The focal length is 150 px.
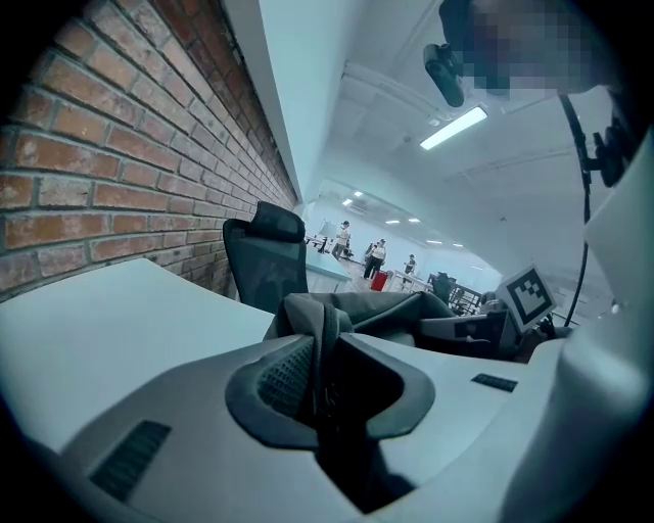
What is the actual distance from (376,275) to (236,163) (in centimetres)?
383.0

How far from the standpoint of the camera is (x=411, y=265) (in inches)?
154.37

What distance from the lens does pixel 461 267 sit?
12.840ft

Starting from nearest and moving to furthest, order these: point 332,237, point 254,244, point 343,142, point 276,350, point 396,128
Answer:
point 276,350
point 254,244
point 332,237
point 396,128
point 343,142

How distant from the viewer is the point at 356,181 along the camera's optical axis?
2.791 m

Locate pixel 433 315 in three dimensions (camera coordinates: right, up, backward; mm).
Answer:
(141, -76, -177)

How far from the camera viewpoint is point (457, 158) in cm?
200.7

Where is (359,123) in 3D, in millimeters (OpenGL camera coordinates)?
(512, 2301, -2077)

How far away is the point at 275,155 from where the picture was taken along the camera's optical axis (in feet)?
3.171

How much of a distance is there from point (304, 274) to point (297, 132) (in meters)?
0.921

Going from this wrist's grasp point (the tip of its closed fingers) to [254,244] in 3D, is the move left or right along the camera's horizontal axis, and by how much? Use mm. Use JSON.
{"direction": "left", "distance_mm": 330}

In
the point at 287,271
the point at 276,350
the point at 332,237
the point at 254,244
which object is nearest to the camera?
the point at 276,350

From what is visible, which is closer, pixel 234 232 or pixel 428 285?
pixel 234 232

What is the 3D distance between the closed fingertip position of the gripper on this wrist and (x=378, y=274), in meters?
4.032

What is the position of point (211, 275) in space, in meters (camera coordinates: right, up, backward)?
(-0.607, -0.085, -0.678)

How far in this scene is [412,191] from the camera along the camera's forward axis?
2888 millimetres

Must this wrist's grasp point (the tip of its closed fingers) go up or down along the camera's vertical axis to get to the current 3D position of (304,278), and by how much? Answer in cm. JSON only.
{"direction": "down", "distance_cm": 6.0}

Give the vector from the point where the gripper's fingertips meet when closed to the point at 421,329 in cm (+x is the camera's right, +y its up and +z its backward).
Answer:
(10.8, -3.6, -5.7)

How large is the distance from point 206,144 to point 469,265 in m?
5.763

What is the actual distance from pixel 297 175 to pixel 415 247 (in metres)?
3.913

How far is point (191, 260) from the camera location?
50.3 cm

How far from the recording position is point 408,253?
410.2cm

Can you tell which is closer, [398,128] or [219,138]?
[219,138]

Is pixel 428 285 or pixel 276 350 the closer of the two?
pixel 276 350

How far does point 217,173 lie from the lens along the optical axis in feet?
1.586

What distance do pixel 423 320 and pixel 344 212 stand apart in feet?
13.623

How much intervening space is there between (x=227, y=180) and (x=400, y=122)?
8.471ft
